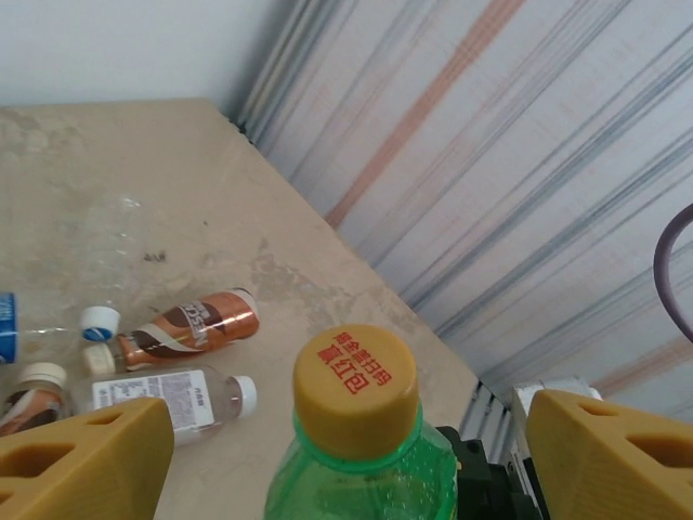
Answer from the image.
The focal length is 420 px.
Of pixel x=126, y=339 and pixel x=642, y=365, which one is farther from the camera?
pixel x=642, y=365
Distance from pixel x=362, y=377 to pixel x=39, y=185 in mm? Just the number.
525
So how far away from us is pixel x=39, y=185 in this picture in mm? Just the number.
474
